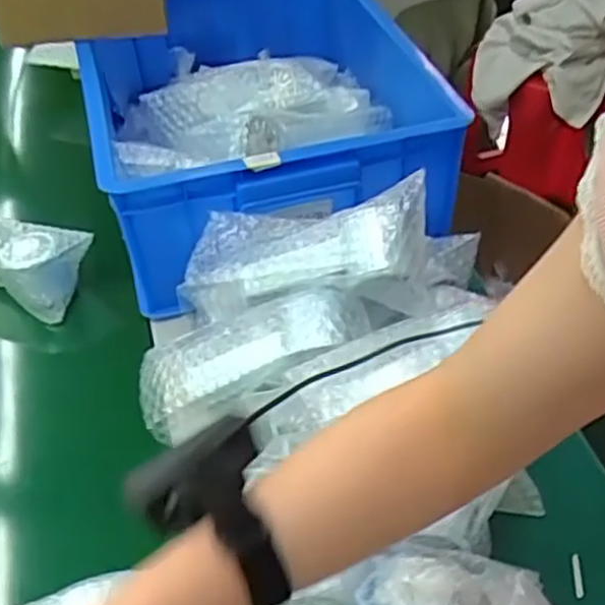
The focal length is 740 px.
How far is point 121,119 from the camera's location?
98.7 cm

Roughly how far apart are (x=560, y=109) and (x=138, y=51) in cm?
83.8

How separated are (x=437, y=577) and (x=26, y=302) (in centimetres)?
52.1

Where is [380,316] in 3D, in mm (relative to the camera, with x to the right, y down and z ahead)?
(69, 13, 647)

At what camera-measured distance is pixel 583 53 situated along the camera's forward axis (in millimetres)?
1399

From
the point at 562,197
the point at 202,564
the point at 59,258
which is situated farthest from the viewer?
the point at 562,197

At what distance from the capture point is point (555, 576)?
20.95 inches

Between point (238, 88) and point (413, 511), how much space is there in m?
0.59

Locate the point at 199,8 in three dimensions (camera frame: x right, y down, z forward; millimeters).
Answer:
(-123, -352, 926)

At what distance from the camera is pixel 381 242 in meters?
0.58

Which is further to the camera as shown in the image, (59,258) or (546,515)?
(59,258)

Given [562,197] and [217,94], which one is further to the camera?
[562,197]

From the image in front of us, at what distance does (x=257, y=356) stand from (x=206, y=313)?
0.11 m

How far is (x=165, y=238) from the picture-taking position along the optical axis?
2.249 ft

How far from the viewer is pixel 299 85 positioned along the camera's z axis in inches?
32.20

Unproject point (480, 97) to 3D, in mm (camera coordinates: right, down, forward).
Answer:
(345, -395, 1464)

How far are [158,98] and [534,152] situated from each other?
1.01m

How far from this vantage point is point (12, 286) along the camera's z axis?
0.76 metres

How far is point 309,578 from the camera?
348 millimetres

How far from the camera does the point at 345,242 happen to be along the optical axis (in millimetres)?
589

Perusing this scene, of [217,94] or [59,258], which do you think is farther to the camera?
[217,94]

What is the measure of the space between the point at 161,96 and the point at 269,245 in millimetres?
317

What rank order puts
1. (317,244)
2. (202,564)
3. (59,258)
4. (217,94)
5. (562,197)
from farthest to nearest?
(562,197) > (217,94) > (59,258) > (317,244) > (202,564)
